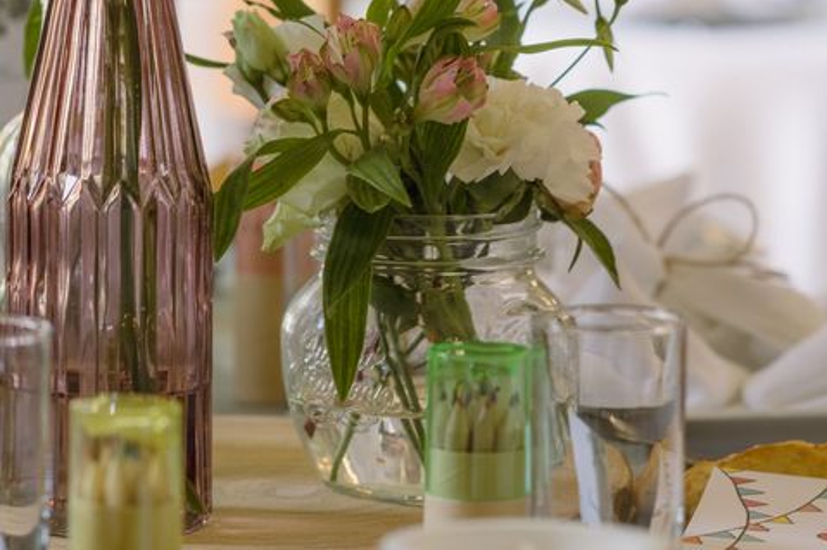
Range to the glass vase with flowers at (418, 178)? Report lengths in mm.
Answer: Relative to the camera, the glass vase with flowers at (418, 178) sits at a depth of 1126mm.
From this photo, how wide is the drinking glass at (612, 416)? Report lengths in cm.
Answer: From the image, the width of the drinking glass at (612, 416) is estimated at 5.1cm.
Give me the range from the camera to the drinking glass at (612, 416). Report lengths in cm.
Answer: The drinking glass at (612, 416) has a depth from the camera of 104.0cm.
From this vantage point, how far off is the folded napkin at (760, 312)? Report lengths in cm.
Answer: From the lens, the folded napkin at (760, 312) is about 146.5cm away.
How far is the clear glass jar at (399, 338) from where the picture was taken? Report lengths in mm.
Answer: The estimated depth of the clear glass jar at (399, 338) from the camera is 1137mm.
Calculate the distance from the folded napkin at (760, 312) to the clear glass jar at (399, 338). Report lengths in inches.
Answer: Measured point to point, the folded napkin at (760, 312) and the clear glass jar at (399, 338) are 14.4in apart.
